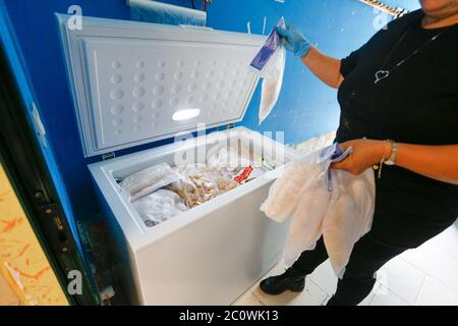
Has the blue latex glove at [294, 40] got more than 0.7 meters of space between it and the camera? True or false?
Answer:
true
Report the depth value at the black shoe at [284, 282]. Give it in meters. Round it.
Answer:
1.43 meters
The plastic bag of frozen food at [323, 206] to the blue latex glove at [294, 40], how far (meters)? Round it.
Answer:
0.67 meters
What's the z-distance of the frozen food package at [270, 70] from the camera (meters)? Round it.
Answer:
1.09 meters
Report the depth value at the point at [8, 210]. Give it in meters. Round it.
Answer:
0.53 meters
